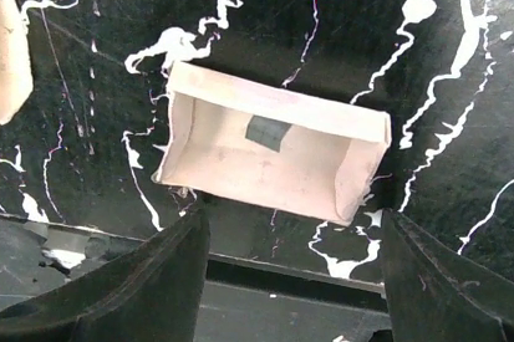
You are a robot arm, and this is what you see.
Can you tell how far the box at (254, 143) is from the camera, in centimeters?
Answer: About 13.1 centimeters
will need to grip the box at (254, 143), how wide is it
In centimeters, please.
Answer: About 3.1 centimeters
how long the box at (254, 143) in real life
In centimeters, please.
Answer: About 5.2 centimeters
